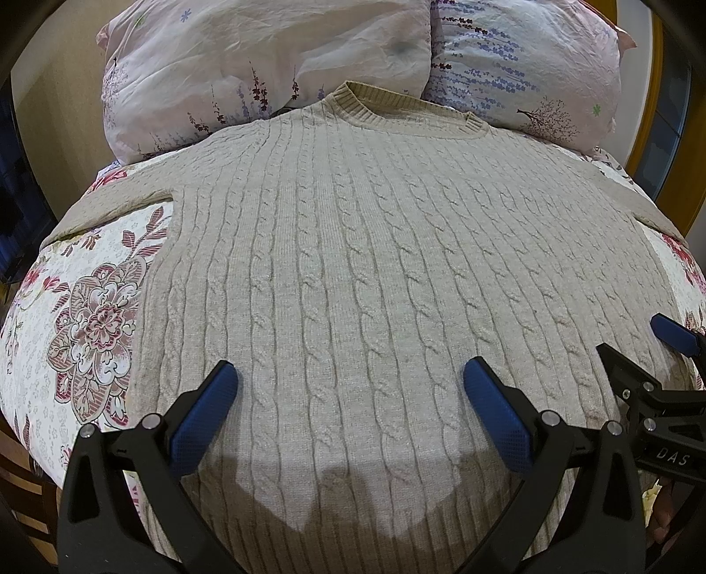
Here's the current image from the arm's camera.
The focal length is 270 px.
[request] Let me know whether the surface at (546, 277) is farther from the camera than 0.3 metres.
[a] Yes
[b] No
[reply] b
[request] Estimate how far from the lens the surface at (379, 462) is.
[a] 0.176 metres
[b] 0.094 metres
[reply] b
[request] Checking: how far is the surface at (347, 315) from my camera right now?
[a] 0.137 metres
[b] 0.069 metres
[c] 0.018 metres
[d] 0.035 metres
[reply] a
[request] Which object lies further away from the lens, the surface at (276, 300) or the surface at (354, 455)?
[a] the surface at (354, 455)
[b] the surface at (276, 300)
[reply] b
